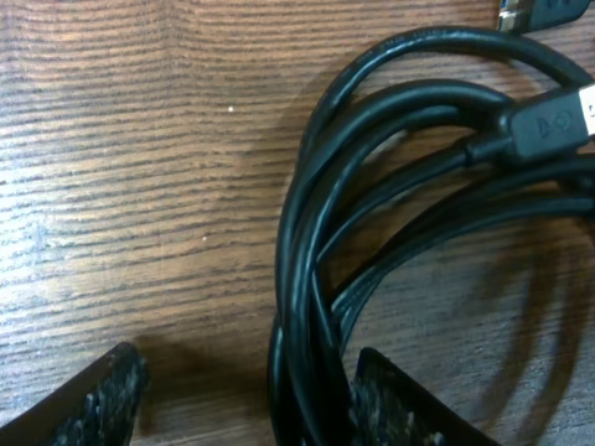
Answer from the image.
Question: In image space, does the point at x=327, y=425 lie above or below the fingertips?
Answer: Below

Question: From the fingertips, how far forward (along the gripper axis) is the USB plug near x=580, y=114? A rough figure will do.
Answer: Approximately 3 cm

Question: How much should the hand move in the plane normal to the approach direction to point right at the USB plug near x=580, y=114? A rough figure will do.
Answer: Right by 8 cm, then up by 5 cm

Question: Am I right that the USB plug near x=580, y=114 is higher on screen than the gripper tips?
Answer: Yes

